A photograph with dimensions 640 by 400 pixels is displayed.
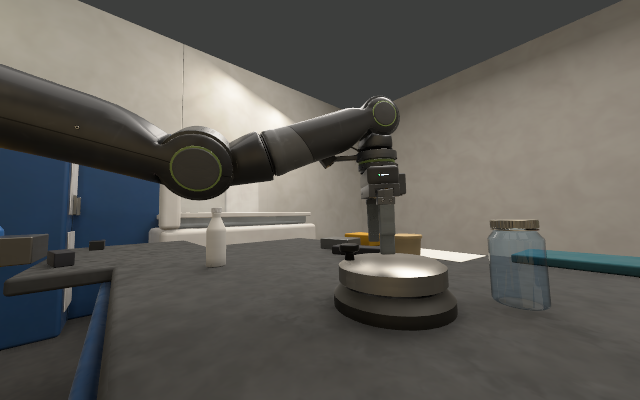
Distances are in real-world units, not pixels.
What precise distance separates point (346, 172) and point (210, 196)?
5.508m

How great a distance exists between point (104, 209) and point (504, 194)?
17.895 ft

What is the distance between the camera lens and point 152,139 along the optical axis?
274 mm

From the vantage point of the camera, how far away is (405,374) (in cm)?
22.2

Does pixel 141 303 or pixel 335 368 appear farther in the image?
pixel 141 303

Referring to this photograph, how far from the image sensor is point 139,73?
3.134m

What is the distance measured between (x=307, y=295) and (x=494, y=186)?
14.978 ft

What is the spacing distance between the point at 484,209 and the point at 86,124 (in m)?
4.864

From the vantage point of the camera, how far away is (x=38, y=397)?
124.5cm

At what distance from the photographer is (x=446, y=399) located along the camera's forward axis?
0.191 meters

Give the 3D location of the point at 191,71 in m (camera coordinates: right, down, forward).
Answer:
(-1.975, -1.975, 3.562)

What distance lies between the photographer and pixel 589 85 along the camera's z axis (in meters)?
3.140

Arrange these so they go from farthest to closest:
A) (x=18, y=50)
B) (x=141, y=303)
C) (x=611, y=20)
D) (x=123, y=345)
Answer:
(x=611, y=20) > (x=18, y=50) > (x=141, y=303) > (x=123, y=345)

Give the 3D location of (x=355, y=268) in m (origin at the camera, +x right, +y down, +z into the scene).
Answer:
(0.055, 0.107, 0.362)

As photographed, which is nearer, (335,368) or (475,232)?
(335,368)

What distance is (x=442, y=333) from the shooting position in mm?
296

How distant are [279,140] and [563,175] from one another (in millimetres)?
4611

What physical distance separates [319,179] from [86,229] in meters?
3.719

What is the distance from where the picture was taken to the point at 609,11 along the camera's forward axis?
302.9 centimetres

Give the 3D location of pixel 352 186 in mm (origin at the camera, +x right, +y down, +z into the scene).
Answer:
(818, -340, 5835)

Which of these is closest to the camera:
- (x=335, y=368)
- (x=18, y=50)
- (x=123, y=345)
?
(x=335, y=368)

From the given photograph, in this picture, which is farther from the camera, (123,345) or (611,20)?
(611,20)

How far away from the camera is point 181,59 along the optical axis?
3483 mm
